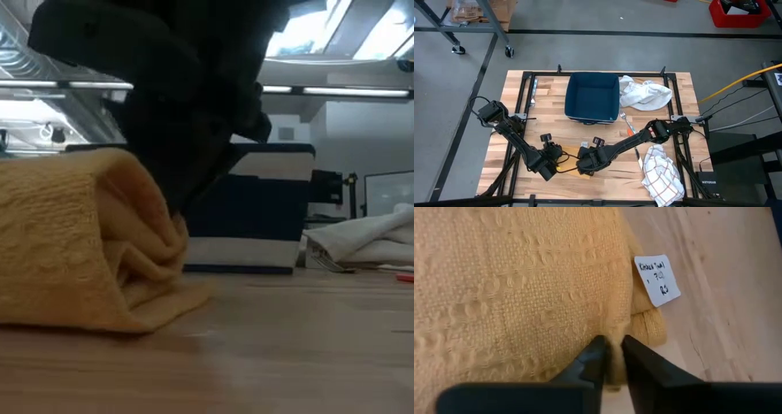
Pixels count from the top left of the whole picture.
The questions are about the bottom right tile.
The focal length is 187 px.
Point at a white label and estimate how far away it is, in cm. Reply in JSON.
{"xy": [658, 280], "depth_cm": 13.5}
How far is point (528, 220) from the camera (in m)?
0.107
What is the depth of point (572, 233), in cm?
11.4
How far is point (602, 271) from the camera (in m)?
0.116
